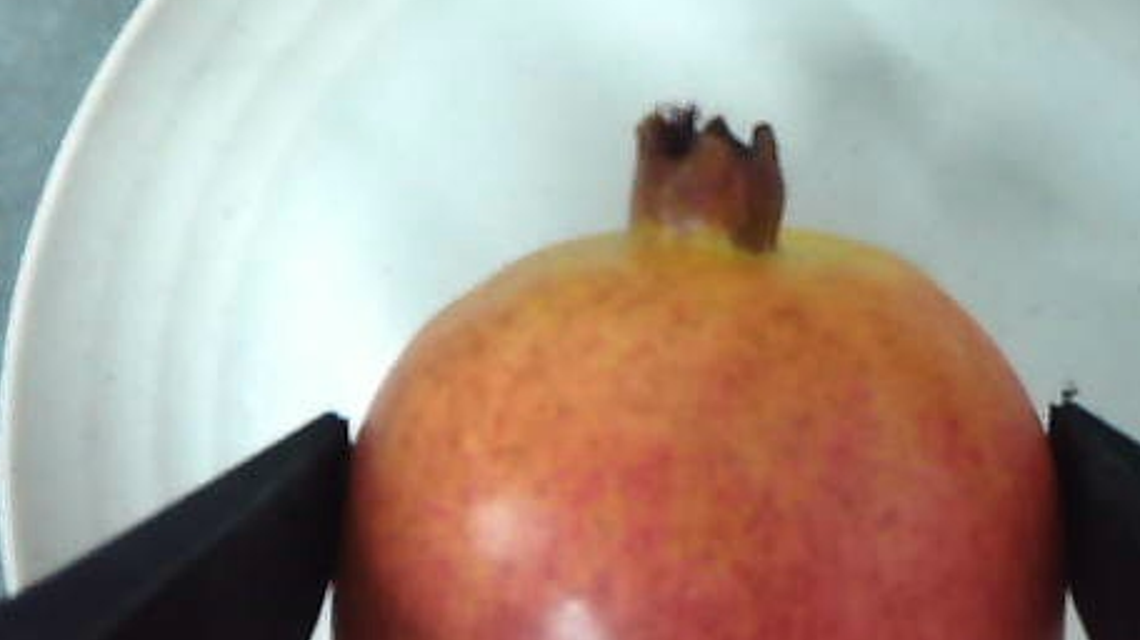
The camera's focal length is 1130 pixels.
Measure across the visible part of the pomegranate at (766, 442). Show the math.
True size ~ 6.8 cm
Edges: (358, 442), (1046, 442)
Size in pixels = 1046 - 358 = 688 px
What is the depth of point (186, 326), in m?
0.170
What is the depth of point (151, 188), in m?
0.164
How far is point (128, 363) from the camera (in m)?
0.167
